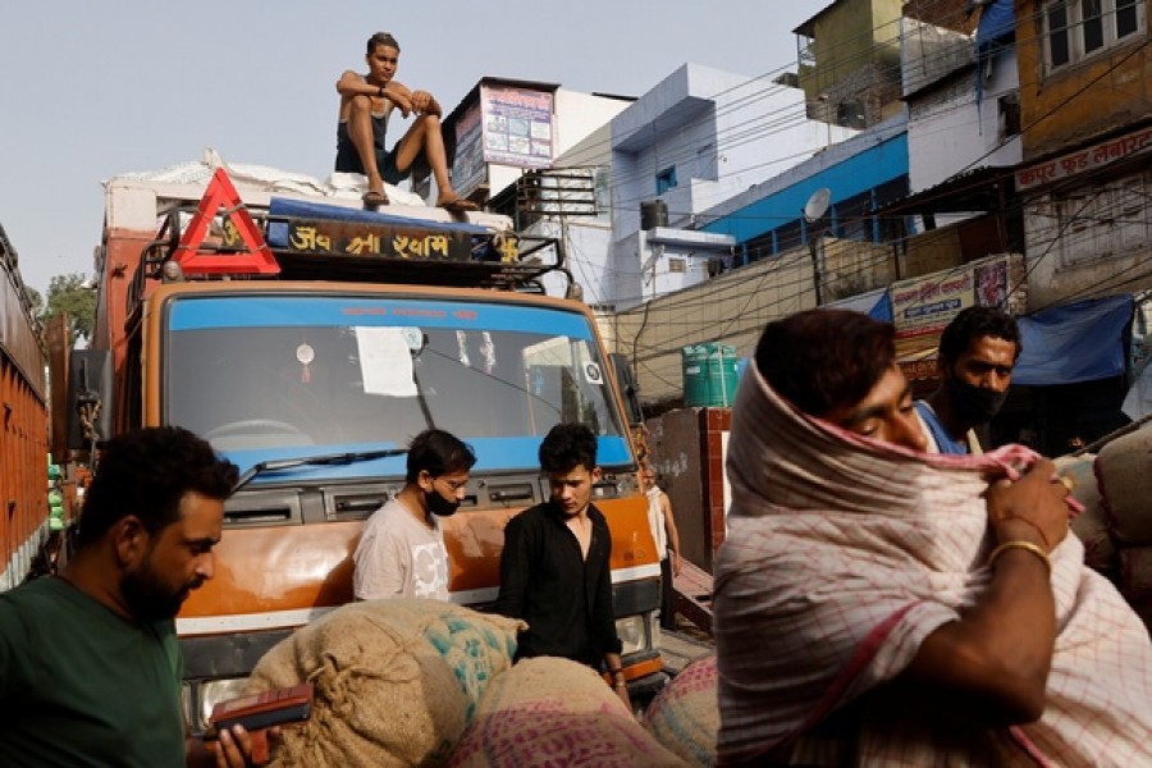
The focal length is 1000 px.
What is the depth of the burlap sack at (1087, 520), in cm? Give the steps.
Edges: (1078, 455), (1104, 575)
Real span ~ 29.0 cm
Span in pixels = sqrt((1104 - 1078)**2 + (575 - 455)**2) = 123 px
Distance = focal length * real span / span in pixels = 1000 * 29.0 / 123 = 235.8 cm
